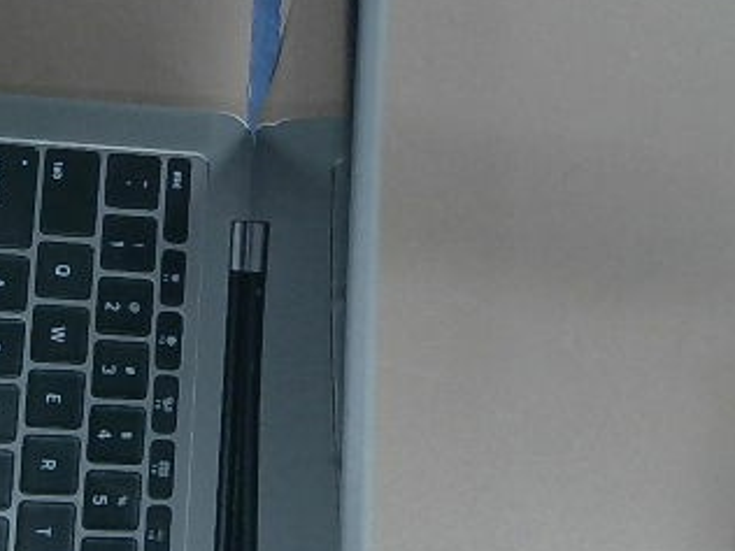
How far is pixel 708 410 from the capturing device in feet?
1.262

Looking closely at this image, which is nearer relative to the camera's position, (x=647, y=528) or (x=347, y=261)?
(x=347, y=261)

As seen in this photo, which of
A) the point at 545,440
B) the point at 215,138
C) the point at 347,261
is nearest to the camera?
the point at 347,261

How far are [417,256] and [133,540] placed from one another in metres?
0.127

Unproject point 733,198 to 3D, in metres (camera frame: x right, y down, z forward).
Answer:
(0.128, -0.027, 0.396)

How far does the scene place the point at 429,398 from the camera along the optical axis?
0.355 meters

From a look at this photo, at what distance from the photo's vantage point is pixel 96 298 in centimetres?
32.2

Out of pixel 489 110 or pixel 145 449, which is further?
pixel 489 110

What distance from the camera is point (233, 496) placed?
1.075 ft

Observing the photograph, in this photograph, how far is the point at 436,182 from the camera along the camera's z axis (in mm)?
364

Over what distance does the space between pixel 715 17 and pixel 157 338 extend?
231 millimetres

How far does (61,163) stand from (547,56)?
0.558 ft

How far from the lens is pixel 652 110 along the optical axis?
39.0 cm

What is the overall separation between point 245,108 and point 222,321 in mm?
71

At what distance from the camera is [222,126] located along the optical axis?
0.341 metres

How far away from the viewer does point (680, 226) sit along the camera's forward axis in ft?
1.275

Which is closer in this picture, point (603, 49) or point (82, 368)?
point (82, 368)

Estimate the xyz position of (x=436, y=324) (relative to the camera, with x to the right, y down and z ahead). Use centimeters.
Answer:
(2.2, 1.6, 35.9)

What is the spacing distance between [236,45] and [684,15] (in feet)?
0.537

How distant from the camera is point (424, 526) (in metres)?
0.351

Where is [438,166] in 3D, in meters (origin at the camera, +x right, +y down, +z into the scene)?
(0.023, -0.036, 0.364)

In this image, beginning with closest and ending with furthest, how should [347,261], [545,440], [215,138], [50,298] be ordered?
[347,261] < [50,298] < [215,138] < [545,440]

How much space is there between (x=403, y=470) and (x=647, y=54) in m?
0.170
